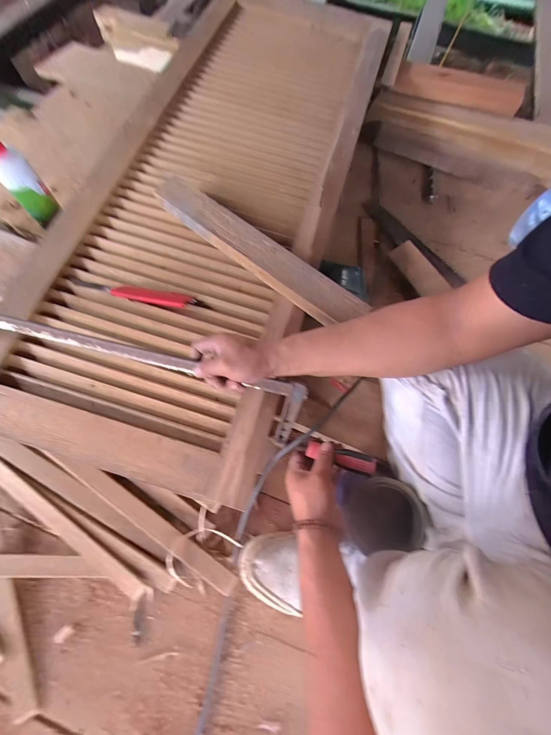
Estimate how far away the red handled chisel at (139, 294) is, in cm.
50.0
